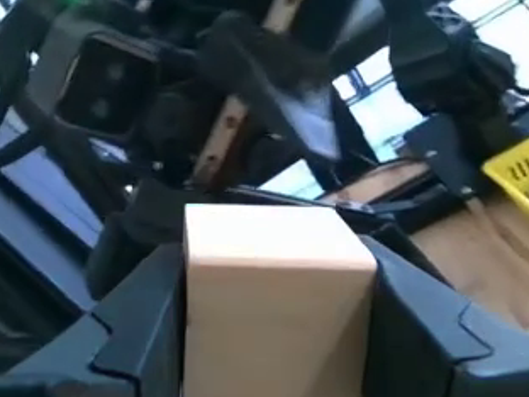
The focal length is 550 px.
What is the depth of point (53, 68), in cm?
24.2
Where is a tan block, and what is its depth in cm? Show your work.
Pixel: (272, 309)
Opposite edges: (188, 310), (367, 312)
Span in the image = sqrt((367 - 188)**2 + (312 - 310)**2) = 179 px
Physical span ~ 2.9 cm
Depth = focal length * physical span / span in the image = 550 * 2.9 / 179 = 8.9 cm
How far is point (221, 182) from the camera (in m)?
0.260
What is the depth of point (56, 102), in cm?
23.7
